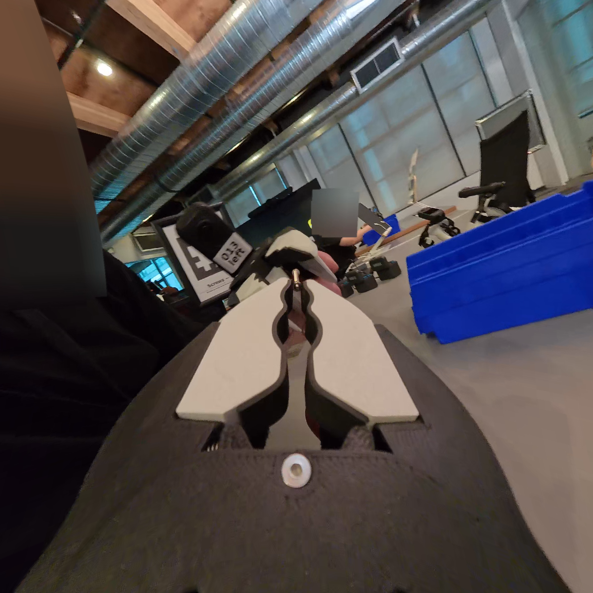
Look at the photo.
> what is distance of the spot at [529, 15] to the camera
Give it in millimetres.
Somewhere near 3397 millimetres.
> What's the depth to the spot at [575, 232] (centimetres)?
Somewhere near 25.6 centimetres.
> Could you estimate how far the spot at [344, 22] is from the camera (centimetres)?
That's 257.3 centimetres.
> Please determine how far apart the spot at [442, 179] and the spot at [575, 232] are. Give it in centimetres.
Best guess: 528.3 centimetres.
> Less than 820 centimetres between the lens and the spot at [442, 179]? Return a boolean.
True
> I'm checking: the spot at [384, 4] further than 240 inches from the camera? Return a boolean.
False
